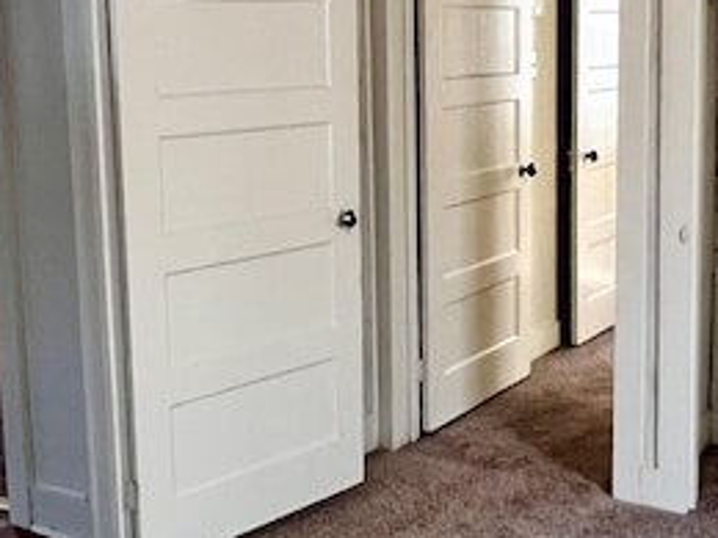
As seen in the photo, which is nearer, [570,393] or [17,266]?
[17,266]

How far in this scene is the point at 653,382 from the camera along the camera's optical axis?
11.6 ft

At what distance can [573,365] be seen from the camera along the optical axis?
5104mm

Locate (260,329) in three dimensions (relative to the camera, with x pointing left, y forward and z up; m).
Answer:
(0.28, 3.46, -0.18)

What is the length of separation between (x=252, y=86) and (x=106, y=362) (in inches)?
33.9

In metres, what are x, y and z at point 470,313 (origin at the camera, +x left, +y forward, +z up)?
(-0.44, 4.48, -0.17)

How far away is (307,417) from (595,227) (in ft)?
7.12

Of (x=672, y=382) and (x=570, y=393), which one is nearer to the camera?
(x=672, y=382)

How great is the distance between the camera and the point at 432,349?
168 inches

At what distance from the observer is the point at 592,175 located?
518 centimetres

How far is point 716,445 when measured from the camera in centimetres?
417

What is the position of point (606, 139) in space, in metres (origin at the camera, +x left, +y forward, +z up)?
(-1.15, 5.25, 0.60)

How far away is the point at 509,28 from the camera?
445 cm

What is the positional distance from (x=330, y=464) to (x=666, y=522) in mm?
1061

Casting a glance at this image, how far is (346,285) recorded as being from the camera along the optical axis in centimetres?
373

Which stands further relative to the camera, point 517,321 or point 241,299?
point 517,321

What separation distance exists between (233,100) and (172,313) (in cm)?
61

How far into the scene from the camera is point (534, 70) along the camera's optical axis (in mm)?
4727

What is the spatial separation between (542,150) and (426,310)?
1.15 metres

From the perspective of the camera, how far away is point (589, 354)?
5.26 metres

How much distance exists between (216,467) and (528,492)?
105 centimetres
